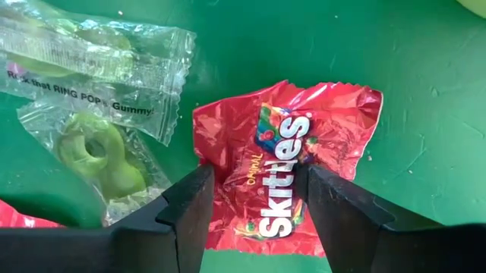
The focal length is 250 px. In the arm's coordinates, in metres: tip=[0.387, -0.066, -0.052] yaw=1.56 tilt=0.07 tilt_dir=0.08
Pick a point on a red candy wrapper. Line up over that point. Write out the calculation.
Red candy wrapper: at (270, 129)
Spot straight below the gripper: (264, 176)
Gap right in the image ≈ 0.001 m
Gap up in the image ≈ 0.022 m
Image right, in the arm's axes = (cos(yaw), sin(yaw)) = (cos(1.56), sin(1.56)) = (0.011, 1.000)
Image up, in the arm's axes = (-sin(yaw), cos(yaw)) = (-1.000, 0.011)
Move = gap right × image right + gap up × image up = 0.001 × (0.011, 1.000) + 0.022 × (-1.000, 0.011) = (-0.022, 0.001) m
Target = tip + move = (0.387, -0.066) + (-0.022, 0.001) = (0.365, -0.065) m
Length of the move = √((-0.022)² + 0.001²) = 0.022 m
Already lined up (within 0.02 m)? 0.022 ≥ 0.02, so no
